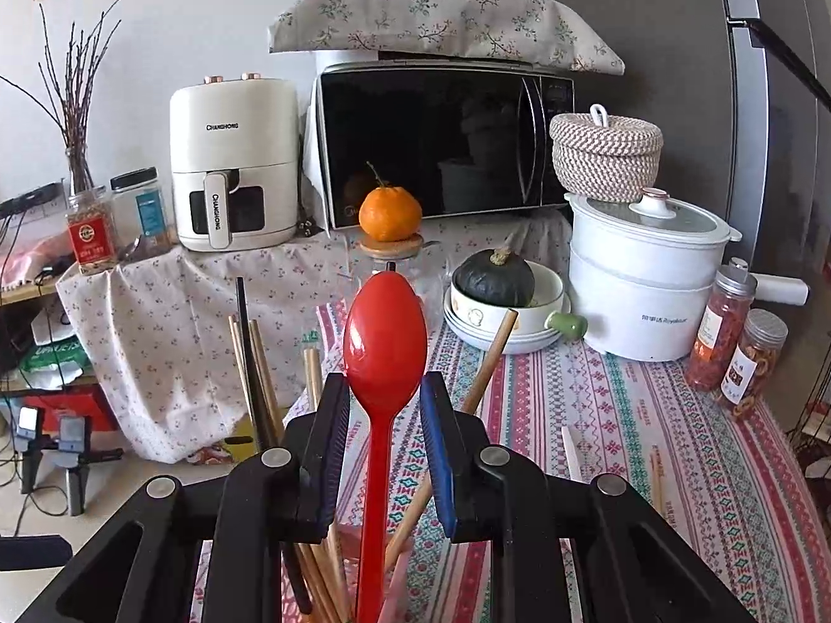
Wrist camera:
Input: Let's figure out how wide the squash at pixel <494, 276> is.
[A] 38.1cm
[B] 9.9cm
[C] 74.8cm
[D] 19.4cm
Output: [B] 9.9cm
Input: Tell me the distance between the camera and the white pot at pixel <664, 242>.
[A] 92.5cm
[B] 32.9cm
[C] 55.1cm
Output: [B] 32.9cm
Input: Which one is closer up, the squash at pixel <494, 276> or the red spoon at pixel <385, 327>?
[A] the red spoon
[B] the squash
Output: [A] the red spoon
